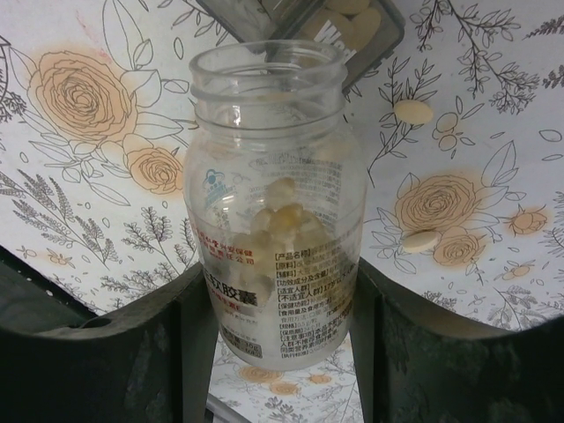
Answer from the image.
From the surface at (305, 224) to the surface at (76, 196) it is 15 cm.
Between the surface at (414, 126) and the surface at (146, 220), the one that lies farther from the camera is the surface at (146, 220).
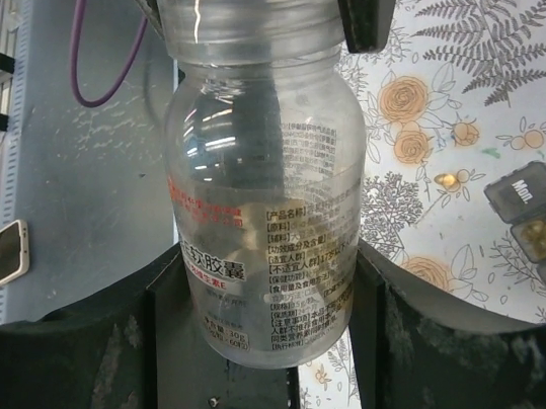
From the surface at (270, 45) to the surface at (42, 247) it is 58 cm.
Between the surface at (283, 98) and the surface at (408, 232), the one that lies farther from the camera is the surface at (408, 232).
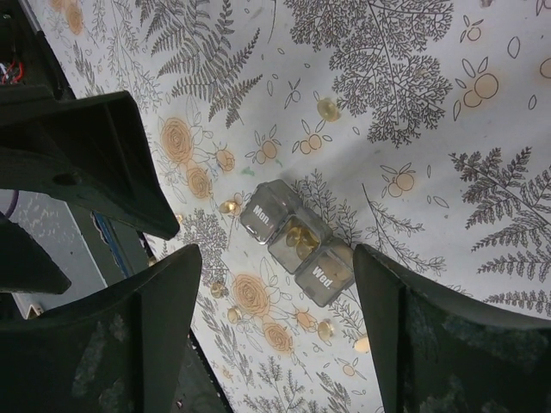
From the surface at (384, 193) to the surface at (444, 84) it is 7 cm.
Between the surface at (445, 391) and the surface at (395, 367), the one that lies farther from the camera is the surface at (395, 367).
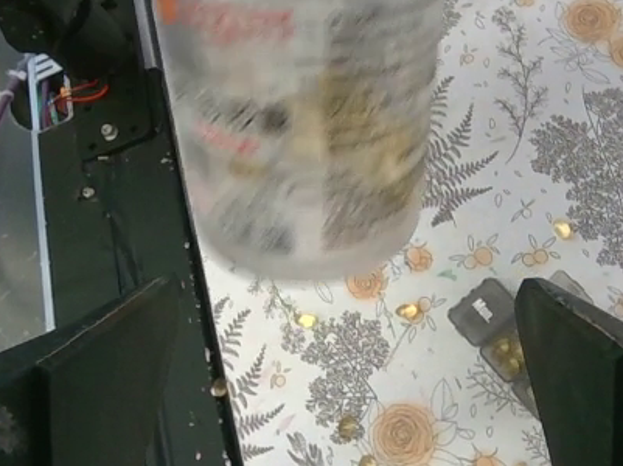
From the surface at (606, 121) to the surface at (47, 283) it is 44 cm.
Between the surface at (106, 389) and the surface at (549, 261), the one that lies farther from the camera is the surface at (549, 261).
